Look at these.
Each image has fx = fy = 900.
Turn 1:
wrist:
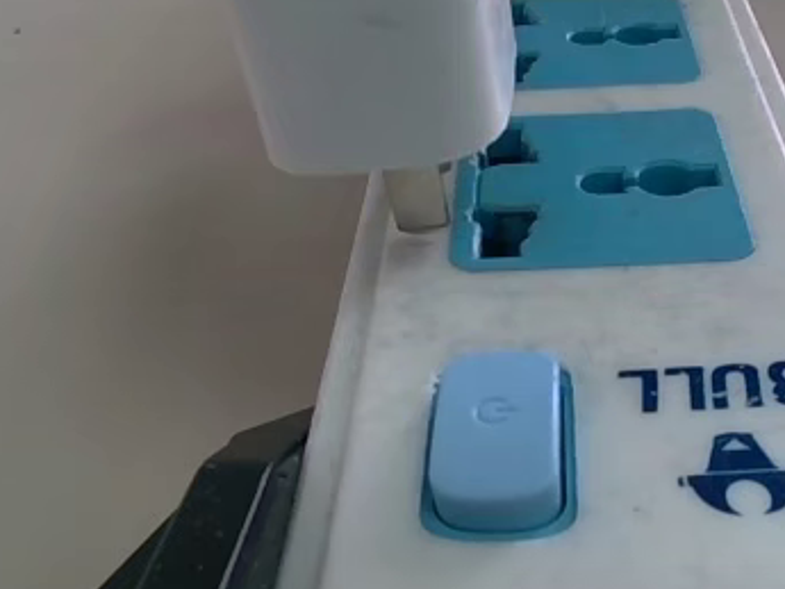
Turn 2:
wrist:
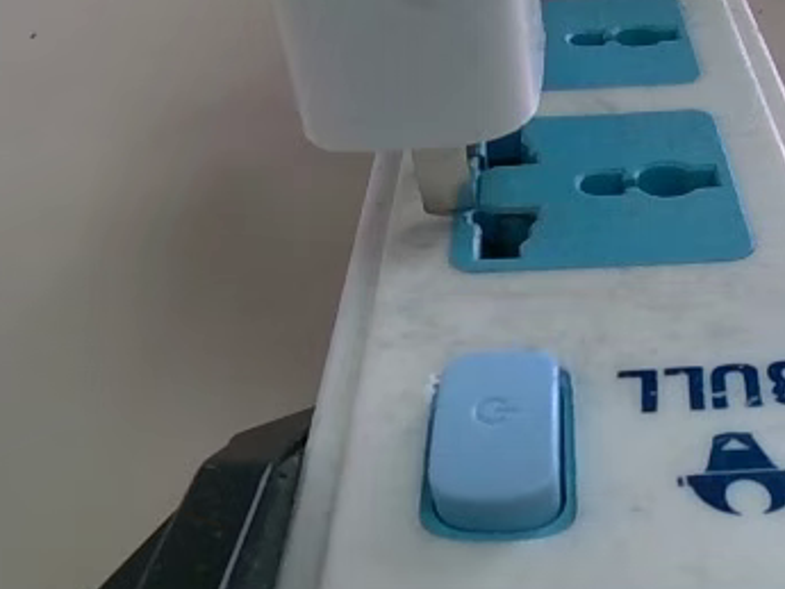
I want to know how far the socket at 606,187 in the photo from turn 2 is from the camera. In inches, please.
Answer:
Its depth is about 4.3 inches.
